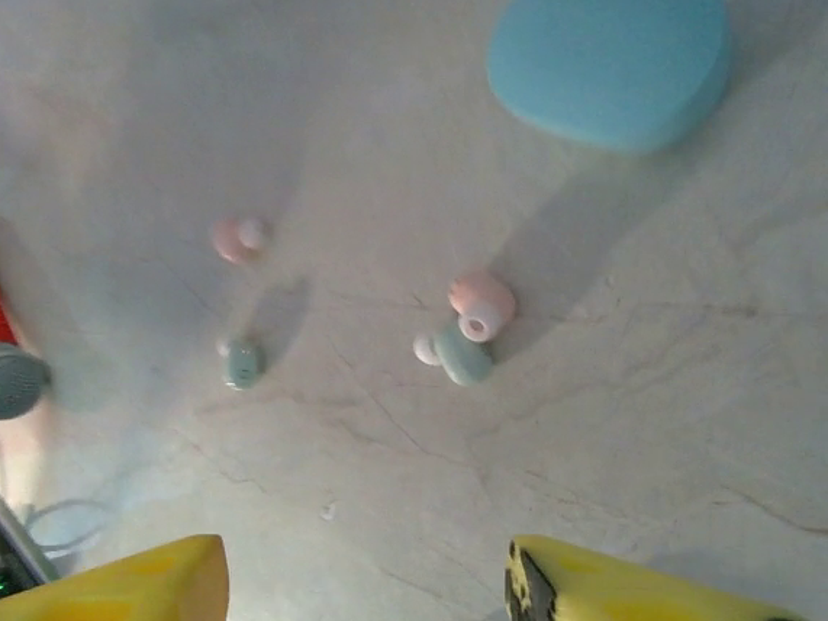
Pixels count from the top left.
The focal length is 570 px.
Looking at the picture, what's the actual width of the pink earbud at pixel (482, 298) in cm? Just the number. 2.1
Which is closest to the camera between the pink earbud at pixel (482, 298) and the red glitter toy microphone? pink earbud
